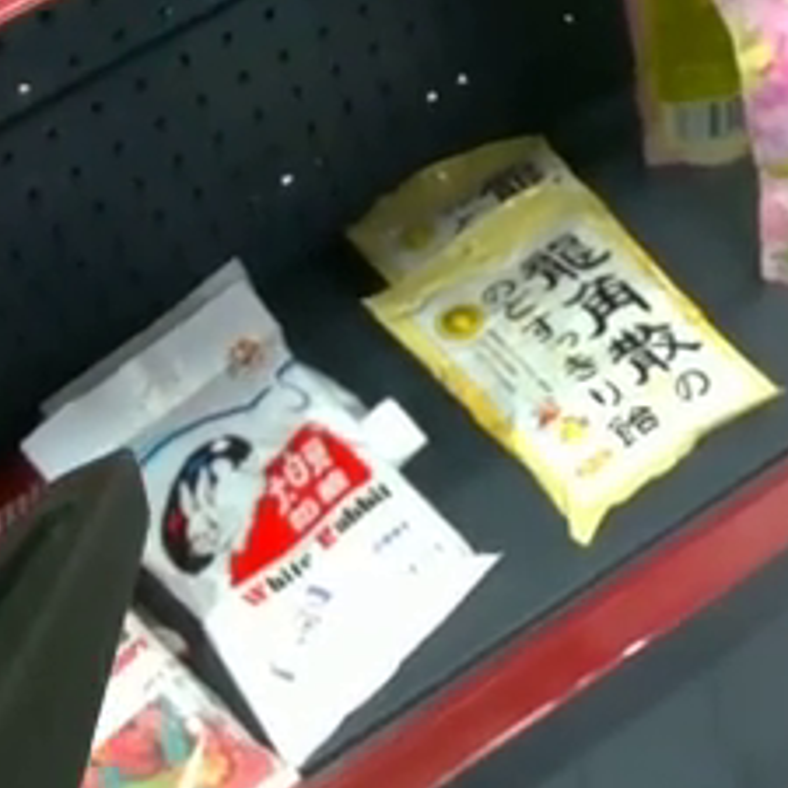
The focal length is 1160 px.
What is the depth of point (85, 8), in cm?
53.4
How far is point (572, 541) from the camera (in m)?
0.58
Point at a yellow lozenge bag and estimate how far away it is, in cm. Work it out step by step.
Position in the image: (548, 320)
Opposite edges: (483, 425), (658, 268)
Span in the image = sqrt((658 - 483)^2 + (425 - 268)^2) = 235 px
True span ≈ 13.0 cm
Depth = focal length * true span / span in the image = 1160 * 13.0 / 235 = 64.2 cm
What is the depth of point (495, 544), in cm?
58.2
